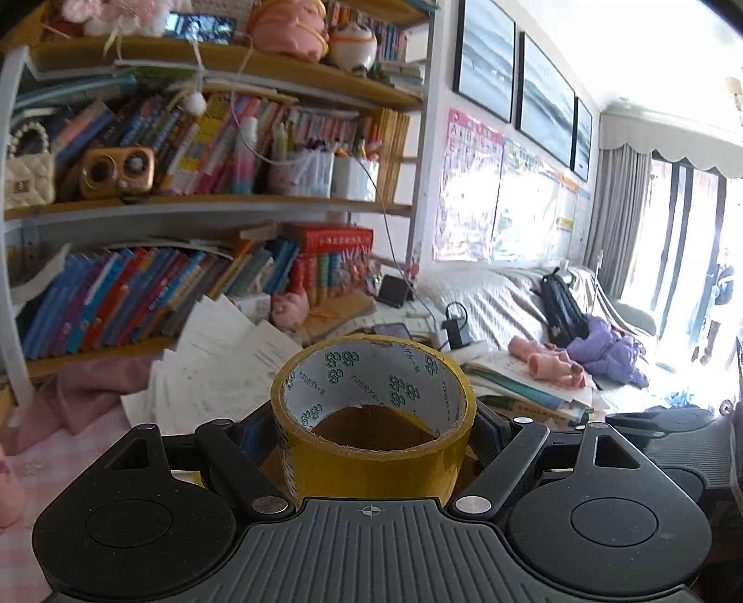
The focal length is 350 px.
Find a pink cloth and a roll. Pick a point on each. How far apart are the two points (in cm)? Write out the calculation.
Pink cloth: pixel (83, 390), depth ≈ 41.0 cm
Roll: pixel (377, 375), depth ≈ 16.2 cm
Gap across the image ≈ 48.1 cm
Depth gap = 41.0 - 16.2 = 24.8 cm
Distance = sqrt(gap across the image^2 + depth gap^2) = sqrt(48.1^2 + 24.8^2) = 54.1 cm
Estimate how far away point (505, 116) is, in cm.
148.0
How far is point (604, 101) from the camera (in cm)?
235.8
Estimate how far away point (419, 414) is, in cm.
15.2
